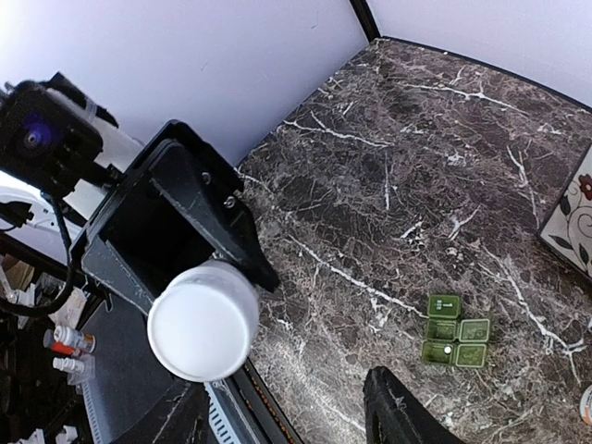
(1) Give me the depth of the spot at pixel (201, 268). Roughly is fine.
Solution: Approximately 4 in.
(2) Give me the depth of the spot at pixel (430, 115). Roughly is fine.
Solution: Approximately 20 in.
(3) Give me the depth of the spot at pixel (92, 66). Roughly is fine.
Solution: Approximately 19 in.
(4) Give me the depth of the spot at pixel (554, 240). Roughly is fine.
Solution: Approximately 12 in.
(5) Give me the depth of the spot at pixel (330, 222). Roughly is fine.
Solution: Approximately 20 in.
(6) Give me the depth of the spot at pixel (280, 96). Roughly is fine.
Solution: Approximately 29 in.
